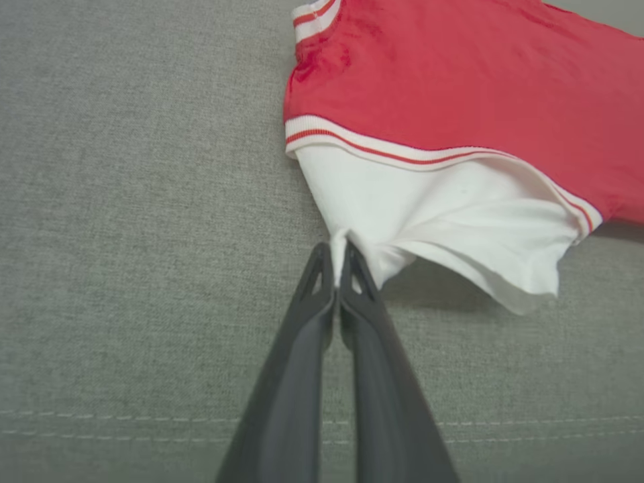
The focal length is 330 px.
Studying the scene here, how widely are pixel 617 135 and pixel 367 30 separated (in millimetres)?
182

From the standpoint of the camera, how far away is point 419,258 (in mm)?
158

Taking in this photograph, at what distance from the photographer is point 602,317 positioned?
0.16 meters

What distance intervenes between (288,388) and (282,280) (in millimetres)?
84

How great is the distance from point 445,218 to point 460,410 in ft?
0.27

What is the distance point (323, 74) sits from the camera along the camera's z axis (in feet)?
0.57

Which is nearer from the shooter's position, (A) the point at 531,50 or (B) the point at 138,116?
(B) the point at 138,116

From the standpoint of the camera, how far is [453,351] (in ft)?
0.47

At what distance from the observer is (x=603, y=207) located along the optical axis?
0.575ft

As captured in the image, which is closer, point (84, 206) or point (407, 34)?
point (84, 206)

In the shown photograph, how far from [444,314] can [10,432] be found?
17.5cm

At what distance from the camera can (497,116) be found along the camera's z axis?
19.4cm

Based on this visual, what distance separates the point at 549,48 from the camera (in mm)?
227

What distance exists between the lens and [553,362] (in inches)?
5.88

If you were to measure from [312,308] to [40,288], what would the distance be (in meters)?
0.12

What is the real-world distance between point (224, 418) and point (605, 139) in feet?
0.90

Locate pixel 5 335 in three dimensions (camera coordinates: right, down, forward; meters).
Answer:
(-0.121, 0.036, 0.120)

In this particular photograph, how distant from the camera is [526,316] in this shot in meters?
0.15

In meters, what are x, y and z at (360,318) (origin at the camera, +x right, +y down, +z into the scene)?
(0.009, 0.018, 0.076)

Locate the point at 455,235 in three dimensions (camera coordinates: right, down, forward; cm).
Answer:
(5.9, -0.3, 14.2)

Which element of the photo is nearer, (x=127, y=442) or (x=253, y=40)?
(x=127, y=442)

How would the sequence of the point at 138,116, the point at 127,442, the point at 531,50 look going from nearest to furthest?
1. the point at 127,442
2. the point at 138,116
3. the point at 531,50

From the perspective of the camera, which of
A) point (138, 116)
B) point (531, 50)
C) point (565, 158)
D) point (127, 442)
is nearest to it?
point (127, 442)
